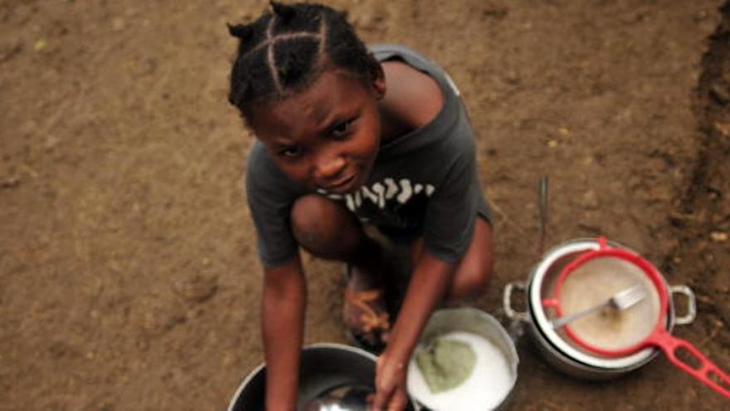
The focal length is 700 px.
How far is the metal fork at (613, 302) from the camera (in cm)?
149.0
